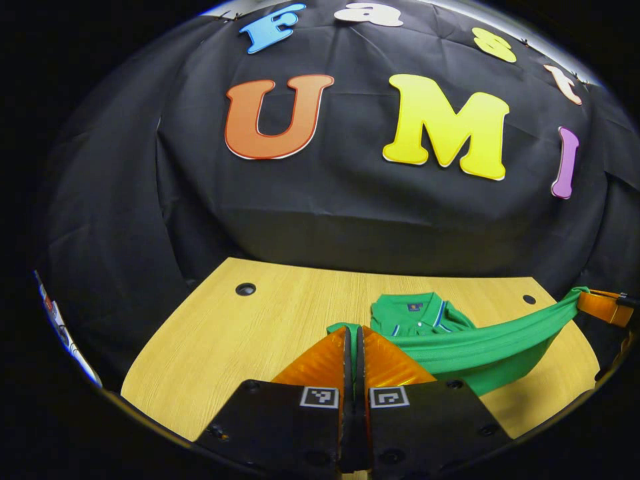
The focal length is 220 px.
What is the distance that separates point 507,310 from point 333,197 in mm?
616

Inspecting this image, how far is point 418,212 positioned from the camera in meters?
0.50

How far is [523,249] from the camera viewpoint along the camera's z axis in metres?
0.46

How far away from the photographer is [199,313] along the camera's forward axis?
402 mm

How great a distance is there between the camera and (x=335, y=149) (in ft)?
1.62

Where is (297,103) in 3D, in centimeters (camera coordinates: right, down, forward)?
(-8.2, -42.3, 47.1)

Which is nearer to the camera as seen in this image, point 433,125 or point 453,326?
point 453,326

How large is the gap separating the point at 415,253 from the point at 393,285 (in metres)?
0.12

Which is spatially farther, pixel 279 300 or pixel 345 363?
pixel 279 300

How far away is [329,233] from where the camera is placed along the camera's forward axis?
22.50 inches

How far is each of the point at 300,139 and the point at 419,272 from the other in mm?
542

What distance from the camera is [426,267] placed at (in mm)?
559

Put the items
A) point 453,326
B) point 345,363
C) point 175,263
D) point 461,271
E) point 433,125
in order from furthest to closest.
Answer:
point 175,263
point 461,271
point 433,125
point 453,326
point 345,363

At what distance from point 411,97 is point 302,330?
2.207 feet

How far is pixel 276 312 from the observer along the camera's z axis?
435mm

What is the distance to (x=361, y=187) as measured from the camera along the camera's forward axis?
51.1cm

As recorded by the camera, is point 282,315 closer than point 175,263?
Yes

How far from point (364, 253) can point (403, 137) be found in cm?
36.6

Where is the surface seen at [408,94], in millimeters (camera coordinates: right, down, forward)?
(204, -432, 392)

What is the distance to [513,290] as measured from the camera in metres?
0.47

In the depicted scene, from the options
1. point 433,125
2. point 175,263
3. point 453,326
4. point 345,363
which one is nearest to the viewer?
point 345,363

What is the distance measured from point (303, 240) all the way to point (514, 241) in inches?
25.84

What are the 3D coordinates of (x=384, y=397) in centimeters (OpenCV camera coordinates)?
(2.1, 6.7, 5.7)
